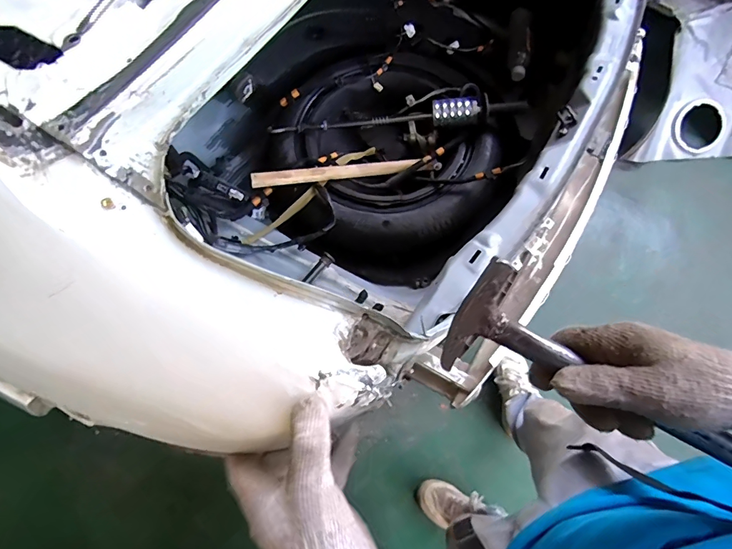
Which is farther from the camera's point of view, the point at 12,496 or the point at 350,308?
the point at 12,496

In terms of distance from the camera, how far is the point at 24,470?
1.239m

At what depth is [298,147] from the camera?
1.019 metres

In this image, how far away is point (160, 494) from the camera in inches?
48.81

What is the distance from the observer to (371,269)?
3.118 ft

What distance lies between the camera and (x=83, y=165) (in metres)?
0.348

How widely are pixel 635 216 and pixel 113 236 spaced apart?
1.624 m

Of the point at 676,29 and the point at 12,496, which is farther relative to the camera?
the point at 676,29

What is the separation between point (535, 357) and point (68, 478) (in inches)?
56.59

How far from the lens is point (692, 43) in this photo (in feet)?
4.665

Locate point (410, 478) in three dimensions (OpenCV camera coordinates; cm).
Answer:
(12.8, 59.2, 120.5)

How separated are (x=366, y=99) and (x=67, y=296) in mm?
927

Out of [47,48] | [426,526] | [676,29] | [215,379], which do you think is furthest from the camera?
[676,29]

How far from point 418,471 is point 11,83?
4.027 feet

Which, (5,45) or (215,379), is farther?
(5,45)

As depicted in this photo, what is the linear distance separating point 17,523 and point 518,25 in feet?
6.391

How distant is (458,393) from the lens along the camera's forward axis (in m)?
0.810

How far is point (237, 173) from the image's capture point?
110.6 centimetres

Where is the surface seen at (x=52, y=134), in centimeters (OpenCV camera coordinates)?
(-25.3, -11.3, 33.6)

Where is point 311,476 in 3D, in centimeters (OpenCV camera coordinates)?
(-3.7, 13.6, 27.9)

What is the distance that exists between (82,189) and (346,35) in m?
1.025

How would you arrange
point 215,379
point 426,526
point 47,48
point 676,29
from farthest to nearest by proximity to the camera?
point 676,29
point 426,526
point 47,48
point 215,379

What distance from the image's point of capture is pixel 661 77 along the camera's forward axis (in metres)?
1.463
